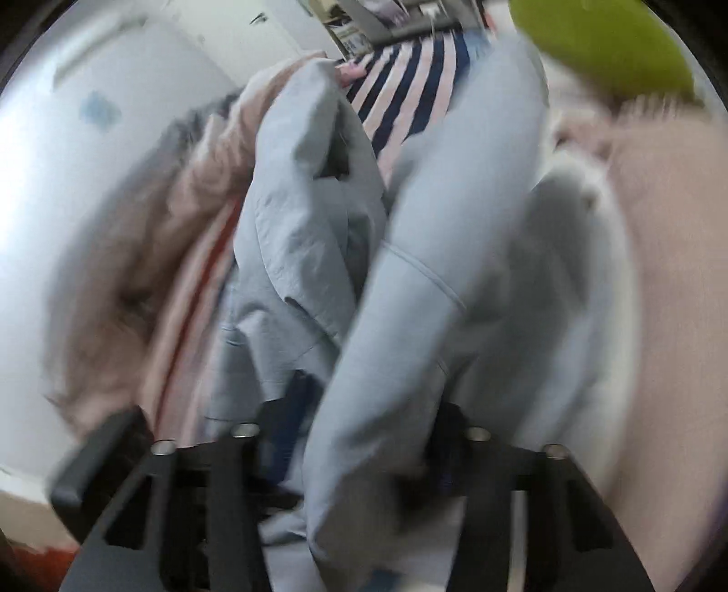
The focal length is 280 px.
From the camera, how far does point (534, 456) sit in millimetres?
60

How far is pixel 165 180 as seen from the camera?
49.8cm

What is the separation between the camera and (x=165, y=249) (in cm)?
54.3

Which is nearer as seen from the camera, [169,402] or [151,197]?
[169,402]

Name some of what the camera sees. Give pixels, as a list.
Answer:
- rounded lime-green cushion (605, 41)

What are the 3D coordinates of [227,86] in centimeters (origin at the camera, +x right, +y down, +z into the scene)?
(-143.5, -242.6, 208.0)

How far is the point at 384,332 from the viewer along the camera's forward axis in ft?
0.220

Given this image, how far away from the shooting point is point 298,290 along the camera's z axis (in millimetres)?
92

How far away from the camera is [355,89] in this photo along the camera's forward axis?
0.545 metres

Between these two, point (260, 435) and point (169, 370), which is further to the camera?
point (169, 370)

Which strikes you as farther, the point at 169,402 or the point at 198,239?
the point at 198,239

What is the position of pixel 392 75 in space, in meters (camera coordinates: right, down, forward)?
(0.081, -0.562, 0.501)

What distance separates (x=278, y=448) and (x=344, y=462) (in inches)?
0.74

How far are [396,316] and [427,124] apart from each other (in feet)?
1.402

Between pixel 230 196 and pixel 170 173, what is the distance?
6.93 inches

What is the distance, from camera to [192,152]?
0.518 m

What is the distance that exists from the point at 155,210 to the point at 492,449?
72.7cm

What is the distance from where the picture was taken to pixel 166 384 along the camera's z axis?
1.369ft
